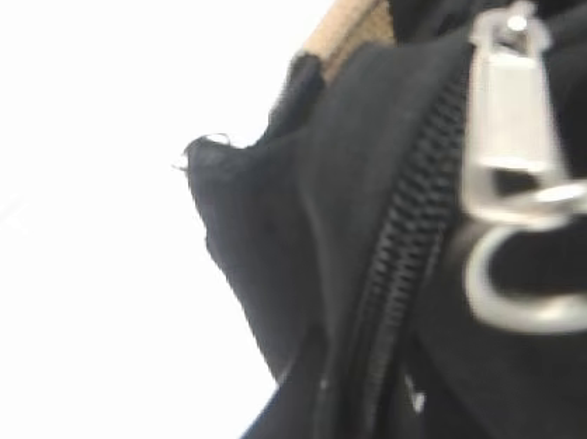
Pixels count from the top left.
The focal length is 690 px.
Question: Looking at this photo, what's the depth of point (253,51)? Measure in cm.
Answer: 35.9 centimeters.

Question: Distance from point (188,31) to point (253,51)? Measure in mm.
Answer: 43 millimeters.

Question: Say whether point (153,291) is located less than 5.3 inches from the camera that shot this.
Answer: No.

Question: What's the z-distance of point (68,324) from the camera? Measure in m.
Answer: 0.294 meters.

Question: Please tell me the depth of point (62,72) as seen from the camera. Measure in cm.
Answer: 38.1 centimeters.

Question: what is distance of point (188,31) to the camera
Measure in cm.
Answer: 37.9 centimeters.

